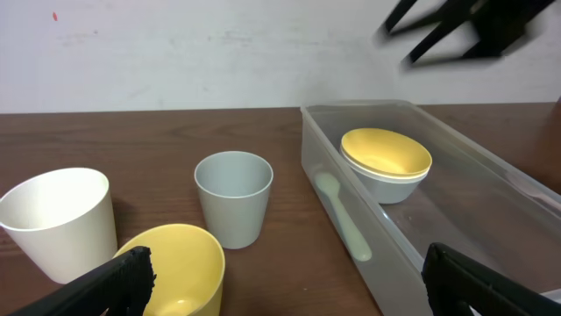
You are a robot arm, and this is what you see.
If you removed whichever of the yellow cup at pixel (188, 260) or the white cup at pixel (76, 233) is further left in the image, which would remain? The yellow cup
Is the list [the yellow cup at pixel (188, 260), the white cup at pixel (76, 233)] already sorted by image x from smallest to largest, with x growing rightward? No
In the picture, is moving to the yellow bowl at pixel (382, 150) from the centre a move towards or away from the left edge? Away from
